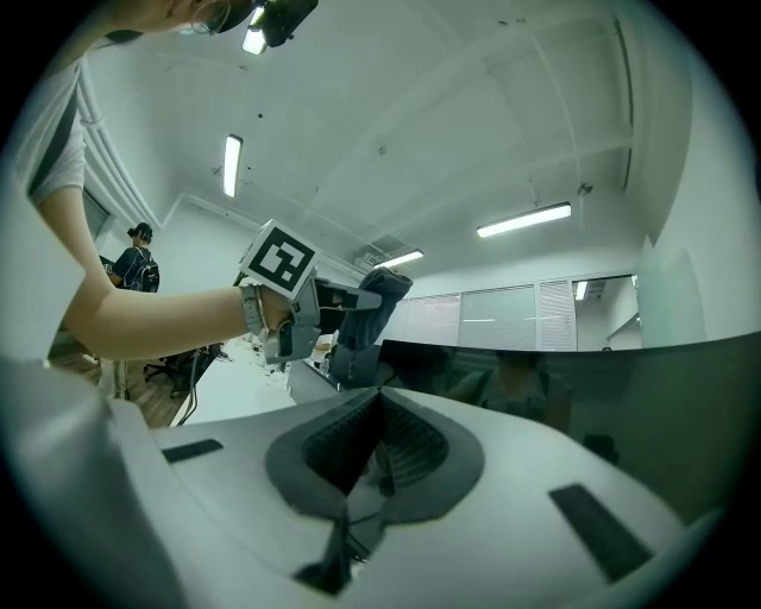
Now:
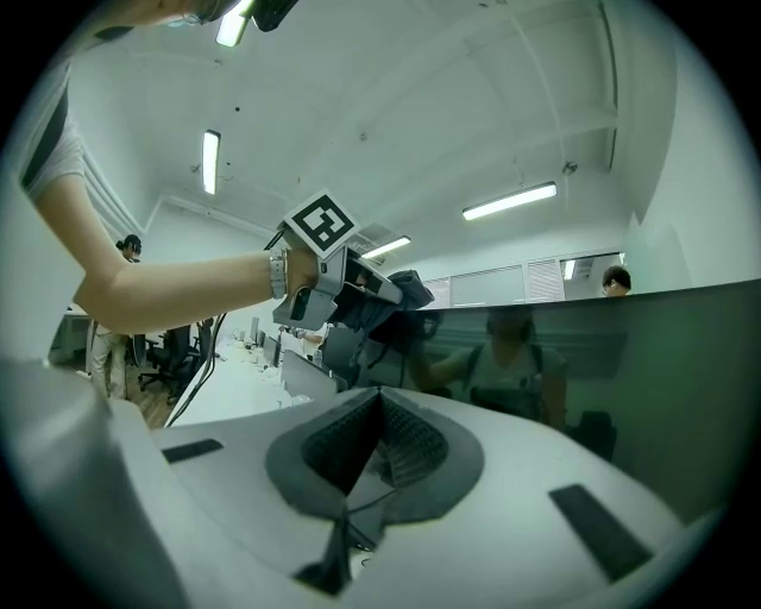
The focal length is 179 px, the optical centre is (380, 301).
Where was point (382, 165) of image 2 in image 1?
[399, 179]
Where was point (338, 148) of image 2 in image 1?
[357, 160]
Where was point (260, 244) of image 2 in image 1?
hidden
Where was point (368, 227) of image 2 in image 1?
[380, 239]
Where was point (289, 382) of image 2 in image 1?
[295, 389]
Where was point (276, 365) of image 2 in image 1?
[283, 370]
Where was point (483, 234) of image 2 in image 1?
[496, 252]
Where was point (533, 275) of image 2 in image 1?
[545, 295]
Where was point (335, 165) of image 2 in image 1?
[353, 177]
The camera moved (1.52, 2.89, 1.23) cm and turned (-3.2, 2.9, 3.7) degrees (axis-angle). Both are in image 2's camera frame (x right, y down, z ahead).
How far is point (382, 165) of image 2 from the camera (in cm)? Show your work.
Same point in image 1: (399, 179)
Lens distortion: too large to triangulate
Depth ≈ 221.3 cm
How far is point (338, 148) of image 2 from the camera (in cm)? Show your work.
Same point in image 1: (357, 160)
Lens distortion: too large to triangulate
Depth ≈ 193.3 cm
